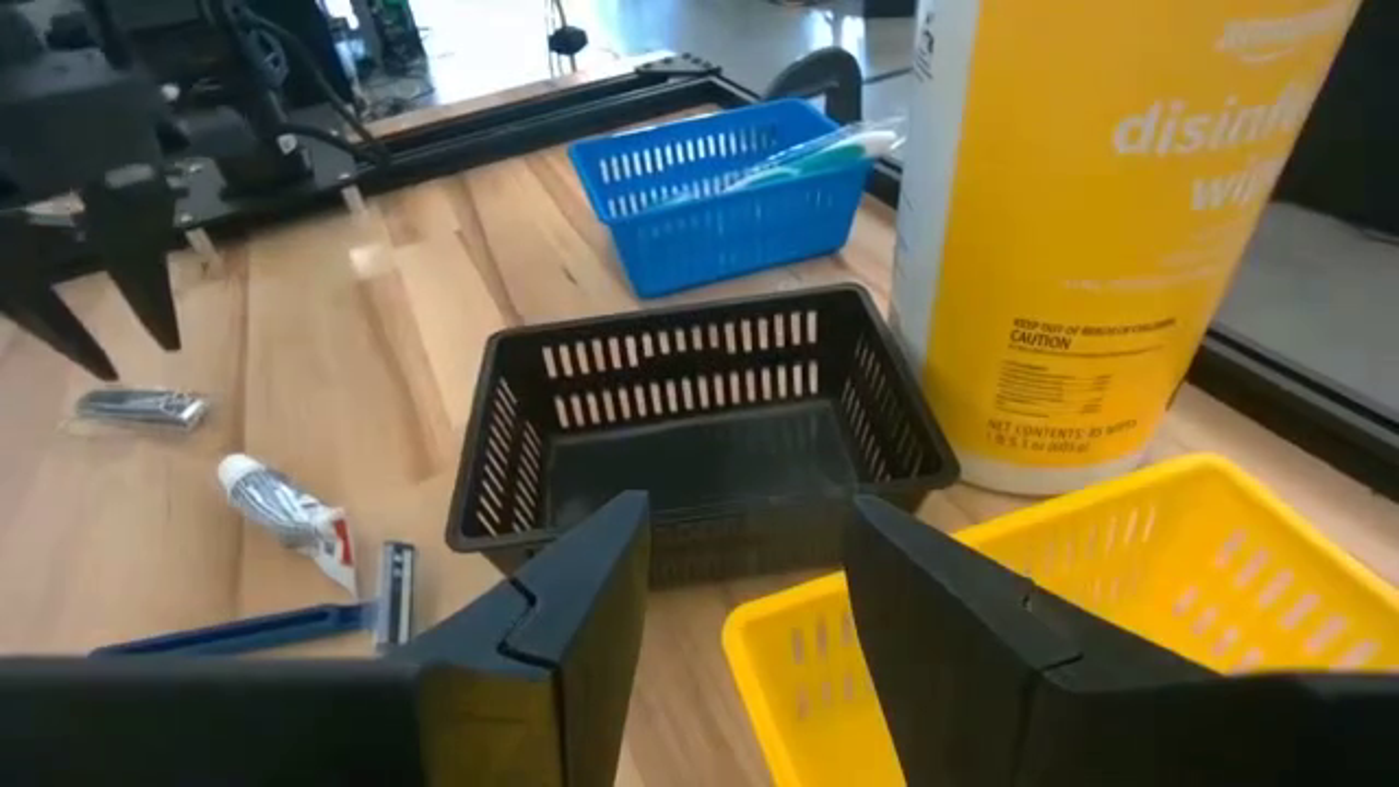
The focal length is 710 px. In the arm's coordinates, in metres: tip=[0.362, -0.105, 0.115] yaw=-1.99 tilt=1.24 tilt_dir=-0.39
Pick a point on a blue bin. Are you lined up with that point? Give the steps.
Blue bin: pixel (715, 237)
Where the gripper would land if lowered straight down: (777, 735)
Gap right in the picture ≈ -0.009 m
Gap up in the picture ≈ 0.276 m
Picture right, in the arm's axes = (cos(yaw), sin(yaw)) = (cos(-1.99), sin(-1.99)) = (-0.407, -0.913)
Picture up, in the arm's axes = (-sin(yaw), cos(yaw)) = (0.913, -0.407)
Move = gap right · picture right + gap up · picture up = -0.009 · (-0.407, -0.913) + 0.276 · (0.913, -0.407) = (0.256, -0.104) m
New position = tip + move = (0.362, -0.105) + (0.256, -0.104) = (0.618, -0.209) m
Distance to move = √(0.256² + (-0.104)²) = 0.276 m
Lined up (within 0.02 m)? 0.276 ≥ 0.02, so no
